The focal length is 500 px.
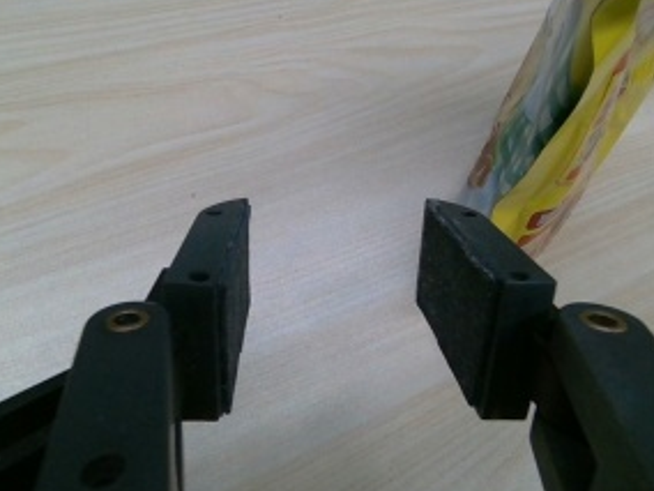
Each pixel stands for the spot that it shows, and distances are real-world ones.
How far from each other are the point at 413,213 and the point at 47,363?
13.1 centimetres

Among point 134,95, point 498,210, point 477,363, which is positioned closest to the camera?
point 477,363

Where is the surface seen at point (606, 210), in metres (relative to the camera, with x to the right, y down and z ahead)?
(0.112, -0.014, 0.204)

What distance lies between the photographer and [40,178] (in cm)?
17.2

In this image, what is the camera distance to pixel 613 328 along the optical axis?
0.07 meters

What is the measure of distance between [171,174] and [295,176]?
0.05 meters

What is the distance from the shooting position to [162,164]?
18.4 cm

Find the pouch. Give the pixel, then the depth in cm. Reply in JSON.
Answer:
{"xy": [597, 93], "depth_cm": 9.8}

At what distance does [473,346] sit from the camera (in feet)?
0.29

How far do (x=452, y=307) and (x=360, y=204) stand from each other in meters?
0.10

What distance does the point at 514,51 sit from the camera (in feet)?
0.85

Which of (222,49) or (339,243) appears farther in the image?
(222,49)

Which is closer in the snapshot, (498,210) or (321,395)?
(498,210)

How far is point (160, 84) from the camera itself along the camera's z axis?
207mm

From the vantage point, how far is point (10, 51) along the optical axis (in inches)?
8.08

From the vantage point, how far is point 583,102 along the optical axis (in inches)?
3.74

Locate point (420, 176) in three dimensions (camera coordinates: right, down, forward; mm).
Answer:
(37, -27, 200)

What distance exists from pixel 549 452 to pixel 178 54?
0.21 m
